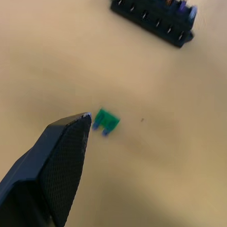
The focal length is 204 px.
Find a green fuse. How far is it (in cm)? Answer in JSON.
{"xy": [105, 120], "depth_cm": 15.9}
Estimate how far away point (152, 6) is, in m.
0.21
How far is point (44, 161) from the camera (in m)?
0.06
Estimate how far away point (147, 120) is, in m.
0.18
